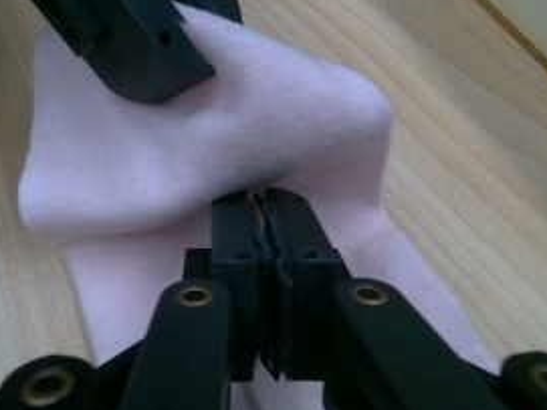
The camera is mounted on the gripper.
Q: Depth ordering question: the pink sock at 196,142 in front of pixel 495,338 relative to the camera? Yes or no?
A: yes
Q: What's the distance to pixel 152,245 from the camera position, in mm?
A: 98
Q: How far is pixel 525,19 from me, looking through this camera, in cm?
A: 16.6
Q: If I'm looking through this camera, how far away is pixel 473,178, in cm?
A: 14.0
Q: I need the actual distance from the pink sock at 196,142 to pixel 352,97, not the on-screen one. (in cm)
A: 2.9
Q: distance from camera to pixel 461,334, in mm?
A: 103
